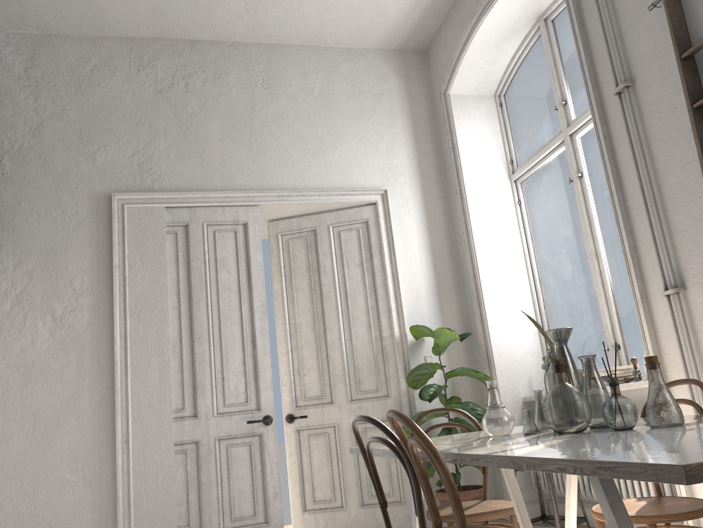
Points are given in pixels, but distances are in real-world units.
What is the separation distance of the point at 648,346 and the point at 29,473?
165 inches

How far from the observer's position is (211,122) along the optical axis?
5.41 metres

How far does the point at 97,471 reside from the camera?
4.48m

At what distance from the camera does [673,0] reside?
2968mm

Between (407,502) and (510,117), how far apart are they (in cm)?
350

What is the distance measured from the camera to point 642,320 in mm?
3343

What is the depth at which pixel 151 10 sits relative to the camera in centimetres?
515

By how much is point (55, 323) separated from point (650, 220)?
417cm

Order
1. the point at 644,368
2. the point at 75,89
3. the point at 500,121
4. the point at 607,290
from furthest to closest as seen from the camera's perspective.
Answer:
the point at 500,121 → the point at 75,89 → the point at 607,290 → the point at 644,368

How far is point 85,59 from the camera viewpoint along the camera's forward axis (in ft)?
17.4

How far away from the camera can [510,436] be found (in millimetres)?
2259

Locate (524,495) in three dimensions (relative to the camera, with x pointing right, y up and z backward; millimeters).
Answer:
(1364, -1784, -4811)

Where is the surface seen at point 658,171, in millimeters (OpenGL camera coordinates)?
(1607, 511, -3191)

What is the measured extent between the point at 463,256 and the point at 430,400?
1467mm

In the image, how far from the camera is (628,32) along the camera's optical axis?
3.35 meters

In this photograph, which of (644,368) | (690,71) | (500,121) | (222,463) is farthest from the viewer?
(500,121)

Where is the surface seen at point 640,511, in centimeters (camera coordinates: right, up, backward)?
(110, -92, -231)

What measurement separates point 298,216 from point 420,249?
118 centimetres

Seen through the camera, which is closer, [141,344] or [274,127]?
[141,344]

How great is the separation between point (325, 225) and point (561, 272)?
2.12 m

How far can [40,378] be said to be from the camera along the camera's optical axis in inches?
179

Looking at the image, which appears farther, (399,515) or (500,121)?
(500,121)
